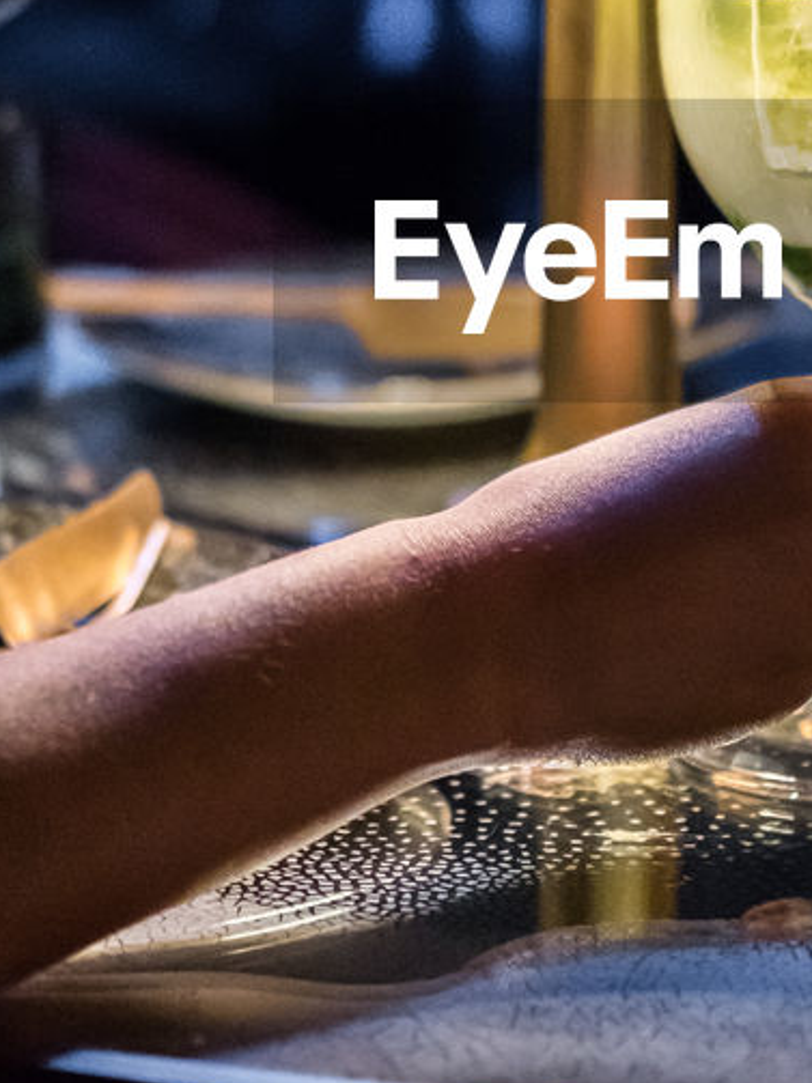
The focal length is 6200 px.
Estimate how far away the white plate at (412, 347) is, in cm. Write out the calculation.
Edges: (56, 312), (776, 312)
Physical size ≈ 17.4 cm
Size in the image = 776 − 56 = 720 px
Depth = focal length × physical size / size in the image = 6200 × 17.4 / 720 = 149.8 cm
